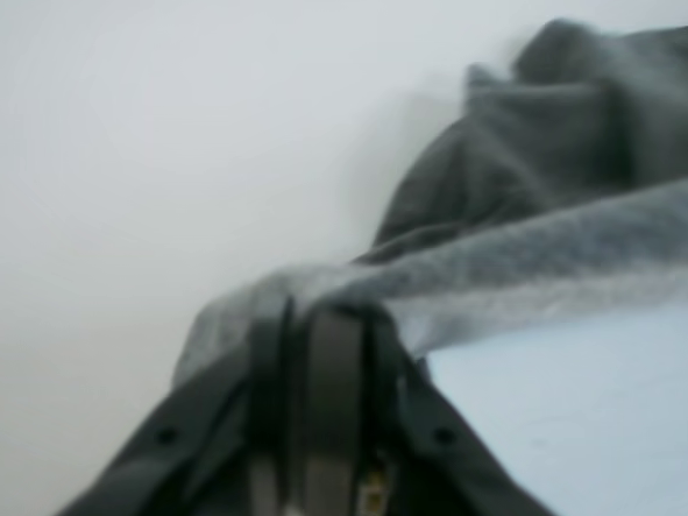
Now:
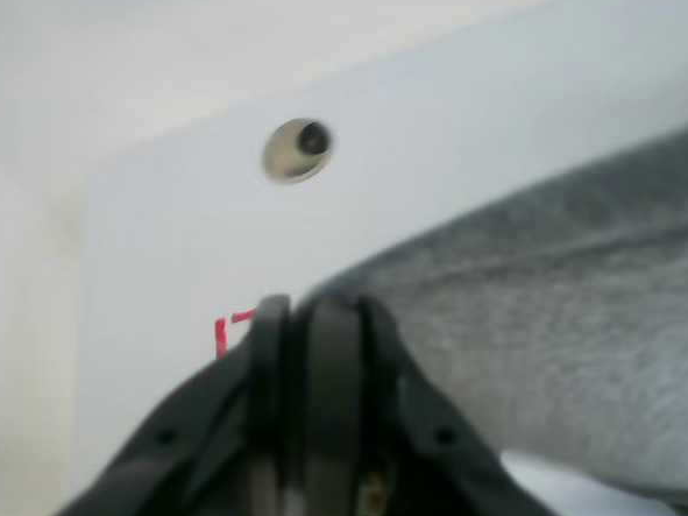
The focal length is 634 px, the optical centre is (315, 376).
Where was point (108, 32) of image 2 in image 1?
out of view
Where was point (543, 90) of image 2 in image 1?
out of view
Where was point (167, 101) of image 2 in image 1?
out of view
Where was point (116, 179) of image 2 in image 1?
out of view
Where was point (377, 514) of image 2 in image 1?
on the gripper
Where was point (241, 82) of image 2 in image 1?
out of view
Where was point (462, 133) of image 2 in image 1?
out of view
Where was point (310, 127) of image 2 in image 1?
out of view
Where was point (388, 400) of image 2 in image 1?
on the gripper
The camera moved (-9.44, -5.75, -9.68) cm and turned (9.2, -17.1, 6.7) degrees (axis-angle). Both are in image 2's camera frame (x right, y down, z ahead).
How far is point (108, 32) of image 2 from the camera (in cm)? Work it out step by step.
In image 1: out of view, so can't triangulate
Estimated depth ≈ 64.7 cm
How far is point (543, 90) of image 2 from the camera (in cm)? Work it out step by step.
In image 1: out of view, so can't triangulate
Estimated depth ≈ 50.5 cm
